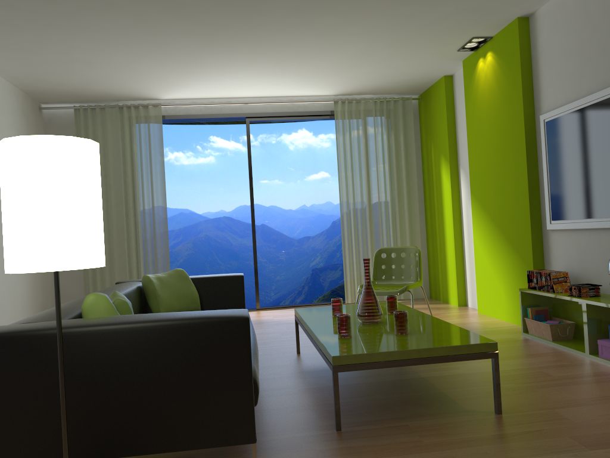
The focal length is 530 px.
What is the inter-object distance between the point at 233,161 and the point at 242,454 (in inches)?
430

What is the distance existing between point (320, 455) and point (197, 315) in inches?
31.0

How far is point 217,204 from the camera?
12643 millimetres

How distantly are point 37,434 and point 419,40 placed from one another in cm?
434

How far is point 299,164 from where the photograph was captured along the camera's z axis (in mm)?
12897

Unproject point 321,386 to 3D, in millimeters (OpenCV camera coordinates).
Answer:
(102, 943, 3162)

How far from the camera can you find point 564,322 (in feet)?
13.3

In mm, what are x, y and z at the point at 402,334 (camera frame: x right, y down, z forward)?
(523, 568, 2836)

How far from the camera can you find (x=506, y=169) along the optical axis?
4764 mm

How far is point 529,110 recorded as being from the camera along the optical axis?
4436 mm

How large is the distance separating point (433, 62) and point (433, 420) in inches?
161

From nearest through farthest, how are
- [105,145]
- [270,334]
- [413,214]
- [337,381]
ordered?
1. [337,381]
2. [270,334]
3. [105,145]
4. [413,214]

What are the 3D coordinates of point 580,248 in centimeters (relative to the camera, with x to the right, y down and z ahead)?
(206, 15, 395)

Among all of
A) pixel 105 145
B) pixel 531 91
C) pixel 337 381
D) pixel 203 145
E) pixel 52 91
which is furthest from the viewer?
pixel 203 145

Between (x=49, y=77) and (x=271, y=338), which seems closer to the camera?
(x=271, y=338)

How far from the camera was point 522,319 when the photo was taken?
169 inches

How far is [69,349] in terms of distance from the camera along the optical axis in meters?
1.89

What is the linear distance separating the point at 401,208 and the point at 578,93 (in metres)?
3.05

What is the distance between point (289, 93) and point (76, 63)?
96.7 inches

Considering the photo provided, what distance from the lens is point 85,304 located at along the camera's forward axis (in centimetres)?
215

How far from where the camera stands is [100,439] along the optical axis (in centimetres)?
190

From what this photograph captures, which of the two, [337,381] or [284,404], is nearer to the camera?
[337,381]

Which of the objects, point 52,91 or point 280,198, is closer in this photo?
point 52,91
